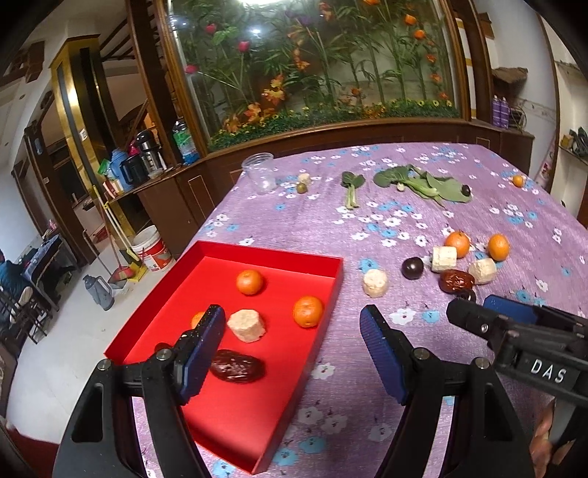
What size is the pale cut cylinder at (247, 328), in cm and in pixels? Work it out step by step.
Physical size ≈ 3.7 cm
Opposite edges: (238, 310), (254, 341)
Size in pixels = √((254 − 238)² + (341 − 310)²) = 35 px
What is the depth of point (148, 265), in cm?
169.0
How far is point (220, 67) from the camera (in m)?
1.021
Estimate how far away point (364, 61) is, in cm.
95.6
